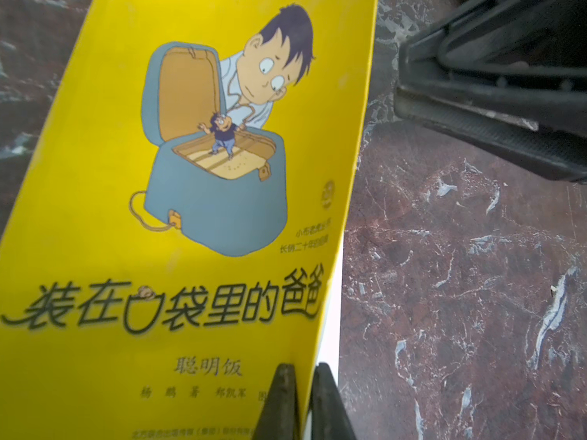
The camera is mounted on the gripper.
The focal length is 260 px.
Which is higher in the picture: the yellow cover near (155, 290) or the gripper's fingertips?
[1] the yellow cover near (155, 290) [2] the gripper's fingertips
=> [1] the yellow cover near (155, 290)
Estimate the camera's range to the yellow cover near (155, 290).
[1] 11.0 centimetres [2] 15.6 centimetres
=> [1] 11.0 centimetres
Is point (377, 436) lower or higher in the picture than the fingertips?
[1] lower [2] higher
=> [1] lower
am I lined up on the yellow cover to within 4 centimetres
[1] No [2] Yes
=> [1] No
